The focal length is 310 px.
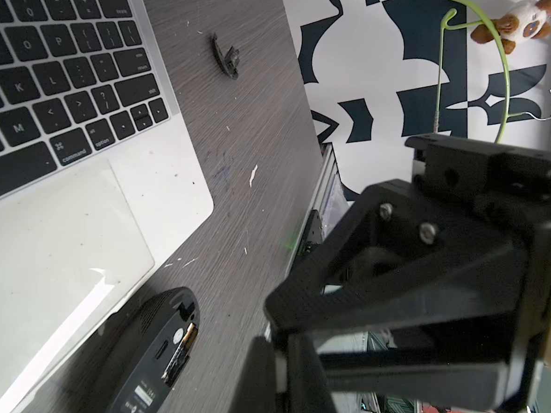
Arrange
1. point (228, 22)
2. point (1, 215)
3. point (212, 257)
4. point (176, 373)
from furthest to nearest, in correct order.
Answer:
point (228, 22) > point (212, 257) > point (176, 373) > point (1, 215)

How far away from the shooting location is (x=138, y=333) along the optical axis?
216mm

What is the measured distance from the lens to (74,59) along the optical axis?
19.2cm

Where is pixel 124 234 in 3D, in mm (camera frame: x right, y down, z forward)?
(-108, 18, 226)

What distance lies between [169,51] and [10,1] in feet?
0.416

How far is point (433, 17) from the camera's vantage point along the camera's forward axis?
540 mm

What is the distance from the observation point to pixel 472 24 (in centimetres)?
51.3

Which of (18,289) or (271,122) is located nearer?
(18,289)

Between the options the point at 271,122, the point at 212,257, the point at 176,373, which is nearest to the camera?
the point at 176,373

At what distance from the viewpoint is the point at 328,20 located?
598mm

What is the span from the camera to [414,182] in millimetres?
141

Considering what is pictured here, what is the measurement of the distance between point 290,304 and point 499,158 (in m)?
0.087

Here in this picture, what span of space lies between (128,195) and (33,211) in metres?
0.062

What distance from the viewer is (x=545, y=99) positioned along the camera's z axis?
0.557 metres

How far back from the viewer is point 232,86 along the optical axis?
1.206 ft

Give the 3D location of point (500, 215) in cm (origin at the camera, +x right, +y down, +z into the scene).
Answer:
(7.1, 0.2, 9.9)

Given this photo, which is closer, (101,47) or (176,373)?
(101,47)

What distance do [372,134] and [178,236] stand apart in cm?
55.9

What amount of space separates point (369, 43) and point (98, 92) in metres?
0.551

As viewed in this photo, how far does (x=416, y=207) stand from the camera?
0.122 meters

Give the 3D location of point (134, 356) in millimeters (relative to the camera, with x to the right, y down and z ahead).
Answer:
(-89, 88, 206)

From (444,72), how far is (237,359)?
1.929ft
